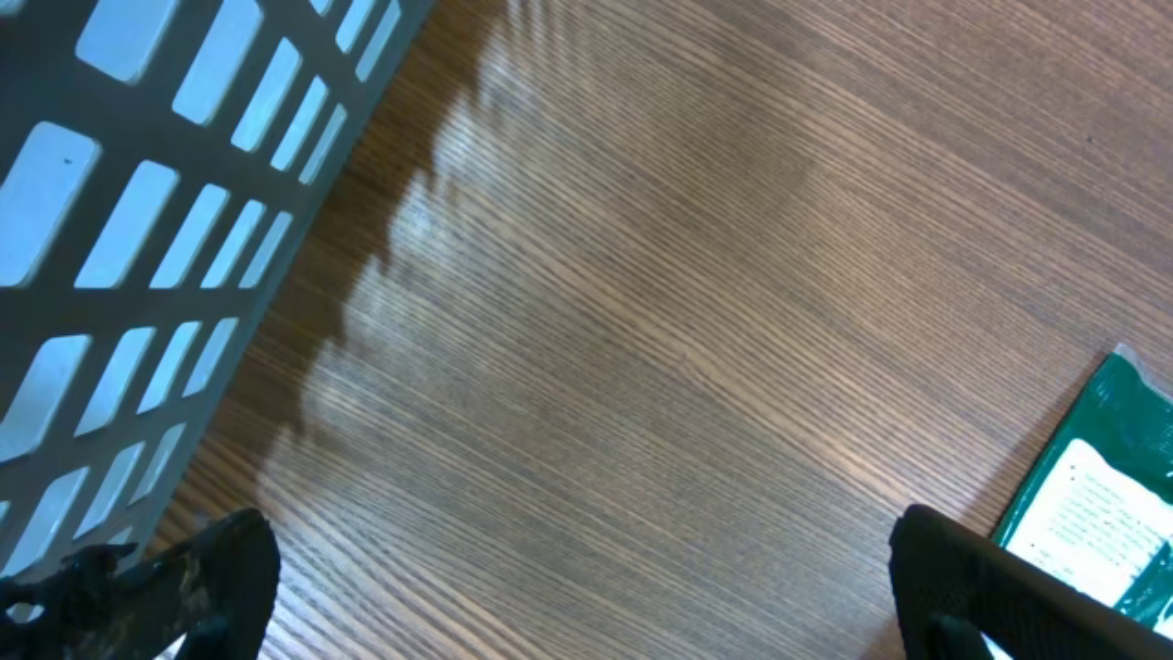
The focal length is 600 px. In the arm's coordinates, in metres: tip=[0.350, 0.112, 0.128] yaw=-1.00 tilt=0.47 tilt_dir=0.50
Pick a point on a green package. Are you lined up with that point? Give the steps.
Green package: pixel (1085, 525)
Going straight down, the gripper lands at: (573, 419)
Offset right in the image ≈ 0.216 m
Offset up in the image ≈ -0.045 m
Image right, in the arm's axes = (cos(yaw), sin(yaw)) = (cos(-1.00), sin(-1.00)) = (0.540, -0.841)
Image up, in the arm's axes = (-sin(yaw), cos(yaw)) = (0.841, 0.540)
Move = offset right × image right + offset up × image up = 0.216 × (0.540, -0.841) + (-0.045) × (0.841, 0.540) = (0.079, -0.206) m
Goal = tip + move = (0.350, 0.112) + (0.079, -0.206) = (0.429, -0.094) m
Length of the move = √(0.079² + (-0.206)²) = 0.221 m
Lined up (within 0.02 m)? 0.221 ≥ 0.02, so no
